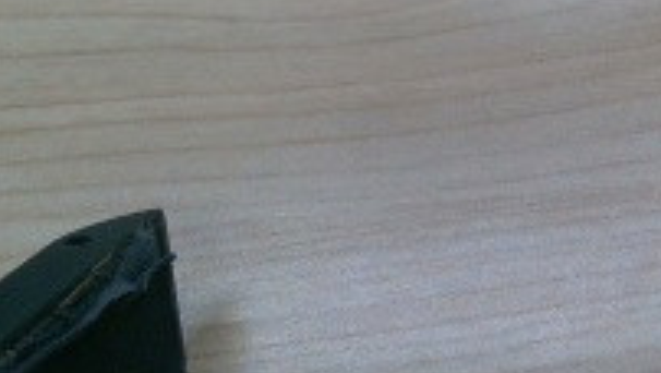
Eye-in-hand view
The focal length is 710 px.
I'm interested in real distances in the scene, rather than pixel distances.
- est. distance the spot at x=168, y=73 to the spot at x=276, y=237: 3.6 cm.
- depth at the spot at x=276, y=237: 10.8 cm.
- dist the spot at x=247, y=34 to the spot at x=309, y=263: 4.4 cm.
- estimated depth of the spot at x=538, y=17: 11.9 cm.
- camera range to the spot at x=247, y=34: 12.6 cm.
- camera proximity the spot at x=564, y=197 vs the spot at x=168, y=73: The spot at x=564, y=197.
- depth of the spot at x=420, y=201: 10.7 cm.
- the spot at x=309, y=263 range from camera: 10.5 cm.
